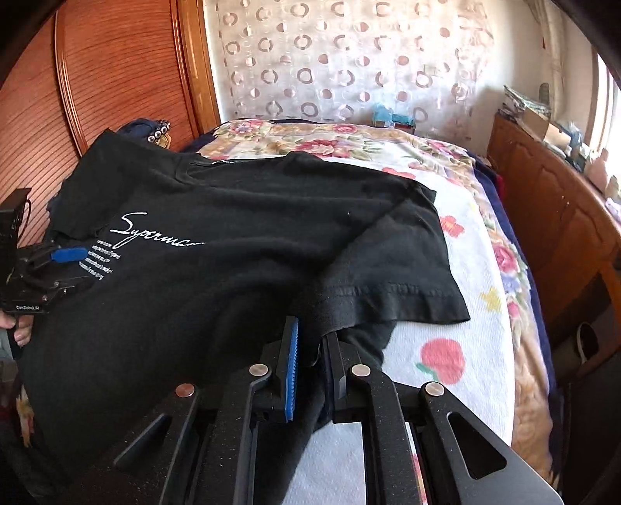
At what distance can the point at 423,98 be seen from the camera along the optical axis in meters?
1.394

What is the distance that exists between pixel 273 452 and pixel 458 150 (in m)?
1.418

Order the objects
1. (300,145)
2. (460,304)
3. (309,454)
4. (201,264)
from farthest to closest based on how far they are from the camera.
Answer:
(300,145)
(201,264)
(460,304)
(309,454)

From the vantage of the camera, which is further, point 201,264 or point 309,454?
point 201,264

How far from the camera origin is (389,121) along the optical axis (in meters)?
1.494

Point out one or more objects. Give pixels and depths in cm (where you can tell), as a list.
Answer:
- curtain [348,57]
- white towel [427,342]: 14.4 cm
- wooden cabinet run [551,216]
- floral cover [484,240]: 20.8 cm
- wooden wardrobe [117,77]

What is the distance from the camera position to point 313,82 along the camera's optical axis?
5.147 ft

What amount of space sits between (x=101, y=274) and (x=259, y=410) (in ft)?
0.883

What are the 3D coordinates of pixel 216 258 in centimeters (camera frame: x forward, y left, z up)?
(19.7, 8.0, 0.6)

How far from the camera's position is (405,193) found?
0.784 ft

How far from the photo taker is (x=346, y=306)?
131mm

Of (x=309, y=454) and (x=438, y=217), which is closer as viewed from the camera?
(x=309, y=454)

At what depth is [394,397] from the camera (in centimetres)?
6.2

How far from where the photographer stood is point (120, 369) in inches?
5.11

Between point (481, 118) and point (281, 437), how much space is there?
2245 millimetres

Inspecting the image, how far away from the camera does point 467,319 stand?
0.493 ft

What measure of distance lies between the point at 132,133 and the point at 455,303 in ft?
1.827

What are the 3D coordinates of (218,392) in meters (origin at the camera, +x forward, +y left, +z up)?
(0.067, 0.030, -0.041)
